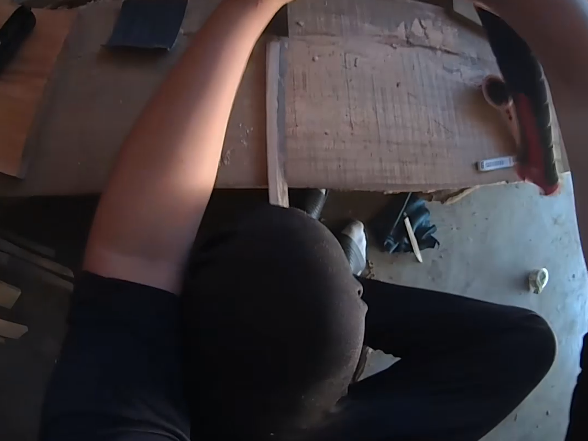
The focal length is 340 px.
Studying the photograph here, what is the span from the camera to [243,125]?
0.40 meters

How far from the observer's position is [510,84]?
186 millimetres

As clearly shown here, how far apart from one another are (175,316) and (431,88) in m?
0.45

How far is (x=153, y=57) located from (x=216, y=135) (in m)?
0.21

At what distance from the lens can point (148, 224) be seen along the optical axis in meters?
0.23

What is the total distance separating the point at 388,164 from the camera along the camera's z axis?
431mm

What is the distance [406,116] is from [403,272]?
448 millimetres

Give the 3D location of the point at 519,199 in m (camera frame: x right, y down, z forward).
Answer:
(0.685, -0.051, 0.870)

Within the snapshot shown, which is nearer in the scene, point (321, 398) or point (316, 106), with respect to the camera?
point (321, 398)

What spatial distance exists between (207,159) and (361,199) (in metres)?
0.54

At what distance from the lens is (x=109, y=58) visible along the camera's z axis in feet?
1.17

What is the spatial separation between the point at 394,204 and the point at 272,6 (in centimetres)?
59.1

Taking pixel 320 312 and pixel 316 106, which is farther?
pixel 316 106

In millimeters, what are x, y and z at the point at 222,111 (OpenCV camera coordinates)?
(-59, -86, 259)

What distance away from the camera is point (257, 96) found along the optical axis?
39.4 cm

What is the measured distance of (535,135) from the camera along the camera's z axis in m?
0.20

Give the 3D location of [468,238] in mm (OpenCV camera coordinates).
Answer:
(458, 55, 816)

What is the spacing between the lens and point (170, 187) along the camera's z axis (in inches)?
9.27

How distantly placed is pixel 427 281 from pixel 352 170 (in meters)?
0.49

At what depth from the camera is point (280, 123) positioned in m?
0.40
